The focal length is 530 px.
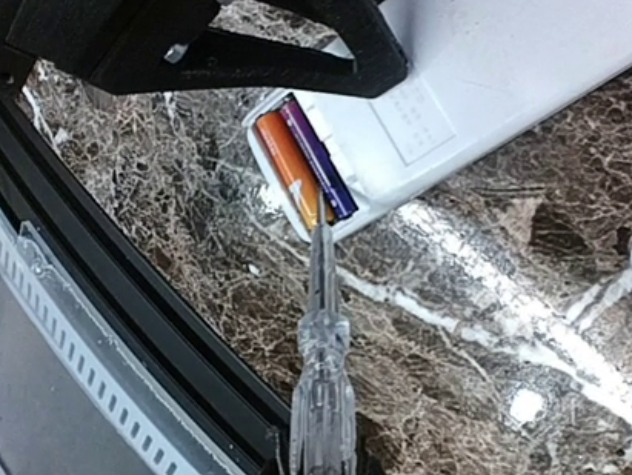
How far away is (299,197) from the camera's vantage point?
171 mm

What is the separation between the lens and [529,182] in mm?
149

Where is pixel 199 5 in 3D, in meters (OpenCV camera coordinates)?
(-0.024, -0.046, 0.097)

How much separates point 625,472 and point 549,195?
103 mm

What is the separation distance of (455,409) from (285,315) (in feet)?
0.250

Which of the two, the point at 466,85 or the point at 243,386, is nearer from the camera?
the point at 466,85

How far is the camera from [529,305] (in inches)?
6.20

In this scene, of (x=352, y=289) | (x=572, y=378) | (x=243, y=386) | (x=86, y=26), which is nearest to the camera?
(x=86, y=26)

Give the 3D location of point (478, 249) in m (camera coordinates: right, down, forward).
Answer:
(0.052, 0.004, 0.162)

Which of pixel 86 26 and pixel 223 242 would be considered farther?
pixel 223 242

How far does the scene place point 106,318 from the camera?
0.278m

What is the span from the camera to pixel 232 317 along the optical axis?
0.225 meters

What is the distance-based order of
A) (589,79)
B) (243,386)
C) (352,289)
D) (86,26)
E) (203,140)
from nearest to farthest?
(86,26) < (589,79) < (352,289) < (203,140) < (243,386)

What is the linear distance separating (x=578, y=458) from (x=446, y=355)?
0.062 meters

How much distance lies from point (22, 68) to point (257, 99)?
0.371 ft

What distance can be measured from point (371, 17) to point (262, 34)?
80 mm

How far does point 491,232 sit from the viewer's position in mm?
159

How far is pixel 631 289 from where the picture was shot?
0.139 metres

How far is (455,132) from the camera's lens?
0.140 metres

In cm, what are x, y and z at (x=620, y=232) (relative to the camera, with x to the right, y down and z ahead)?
(9.0, 0.0, 13.8)

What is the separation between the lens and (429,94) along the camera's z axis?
0.141 meters

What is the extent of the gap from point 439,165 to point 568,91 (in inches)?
1.64
